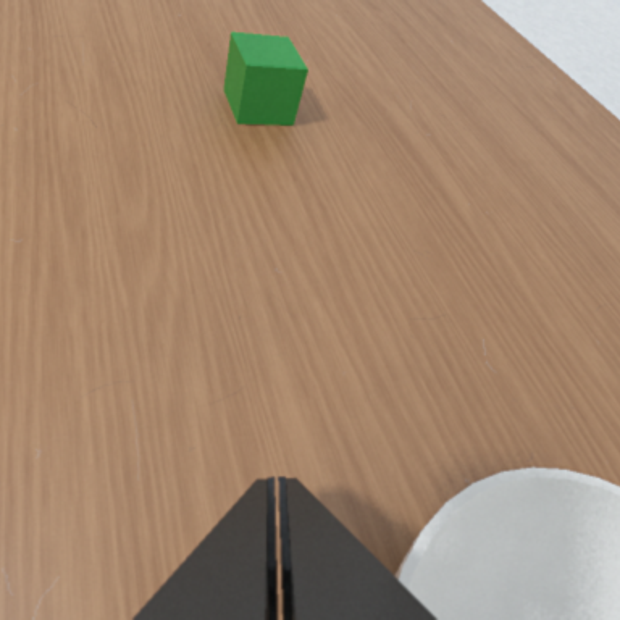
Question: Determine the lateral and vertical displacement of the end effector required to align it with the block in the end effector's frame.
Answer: left 0.5 cm, then up 14.6 cm

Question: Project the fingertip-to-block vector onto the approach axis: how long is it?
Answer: about 19.9 cm

